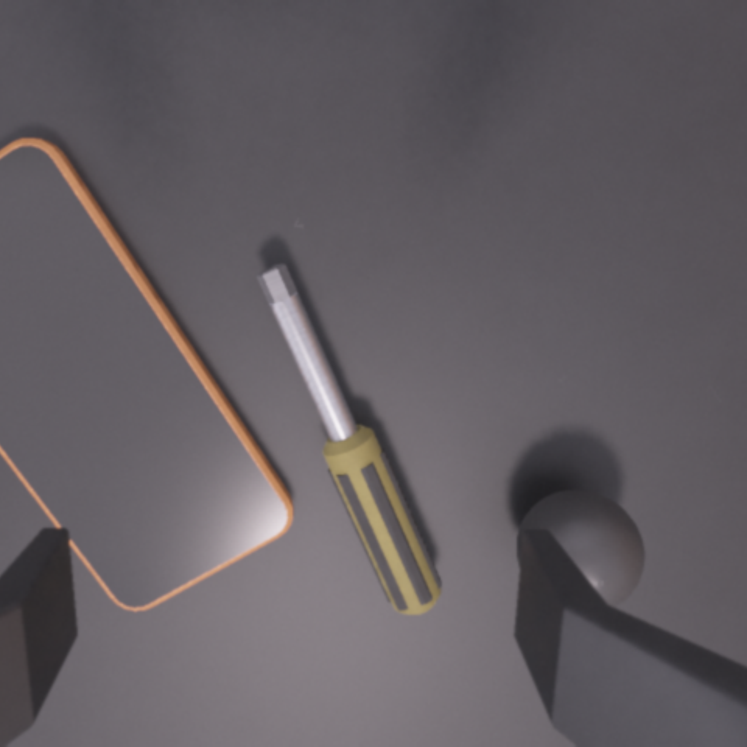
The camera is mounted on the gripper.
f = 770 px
Please state the horizontal and vertical adjustment that aligns the gripper's axis with the phone.
Answer: Left by 7.2 centimeters; up by 0.6 centimeters.
How far back from the lens is the screwdriver?
Answer: 24.5 centimeters.
How far should the end effector advance along its axis to be level with the ball?
Answer: 8.9 centimeters.
I need to know whether pixel column 91, row 487 is less than 9 centimeters from the hand's fingertips. True or false?
Answer: False.
Robot, is pixel column 461, row 44 under 20 centimeters from your finger tips? True or false?
Answer: True.
Would you say the screwdriver is left or right of the gripper?
Answer: Right.
